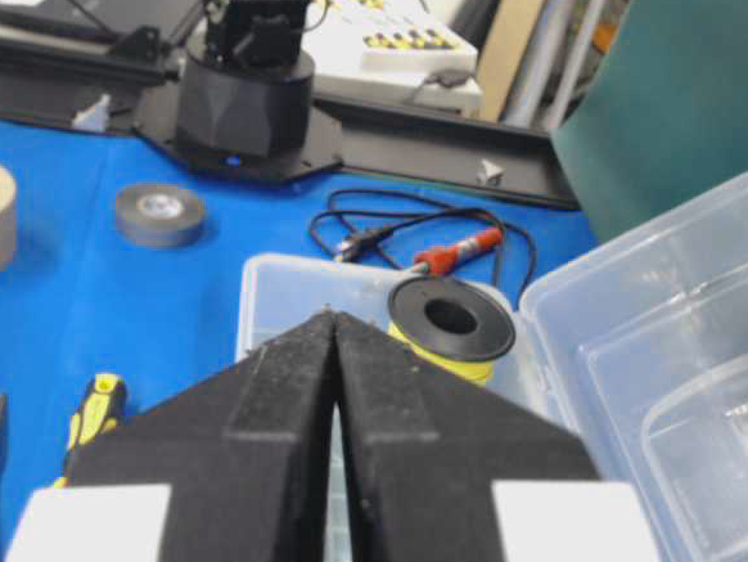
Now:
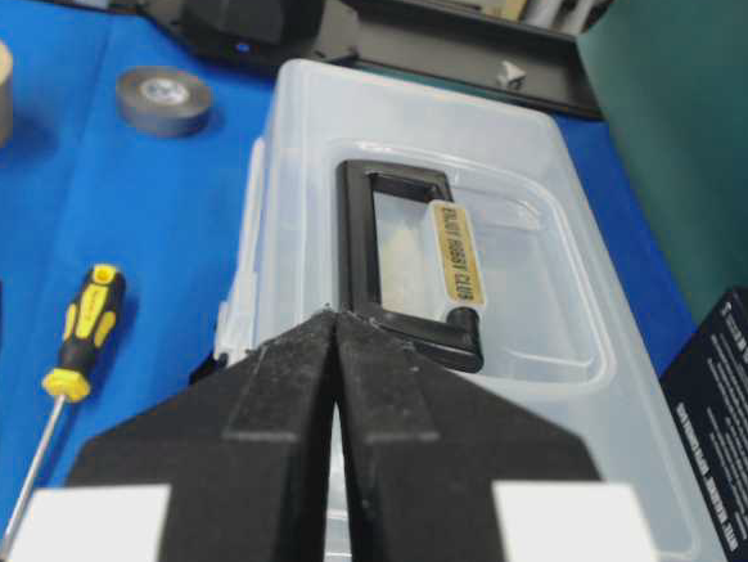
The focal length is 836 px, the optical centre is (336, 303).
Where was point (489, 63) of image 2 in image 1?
[468, 163]
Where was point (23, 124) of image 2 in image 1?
[25, 244]
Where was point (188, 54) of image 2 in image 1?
[181, 170]
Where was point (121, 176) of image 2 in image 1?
[120, 289]
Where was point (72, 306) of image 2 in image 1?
[75, 416]
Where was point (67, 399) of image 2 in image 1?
hidden
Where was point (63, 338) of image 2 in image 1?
[67, 448]
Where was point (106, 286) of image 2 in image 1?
[107, 394]
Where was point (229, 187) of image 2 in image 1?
[224, 293]
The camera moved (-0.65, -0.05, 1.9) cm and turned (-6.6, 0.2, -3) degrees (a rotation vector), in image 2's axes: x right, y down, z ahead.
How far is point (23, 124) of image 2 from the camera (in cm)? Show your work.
Match in image 1: (25, 244)
Lens distortion: small
Corrected for the turn = (25, 244) rotated by (6.6, -0.2, 3) degrees = (23, 129)
Shift in y = 129 - 124 = 5 px, too small to triangulate
Estimated depth ≈ 57.8 cm
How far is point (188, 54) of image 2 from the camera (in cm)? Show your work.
Match in image 1: (181, 170)
Lens distortion: small
Corrected for the turn = (181, 170) rotated by (6.6, -0.2, 3) degrees = (184, 61)
Shift in y = 61 - 54 = 7 px, too small to triangulate
Estimated depth ≈ 69.7 cm
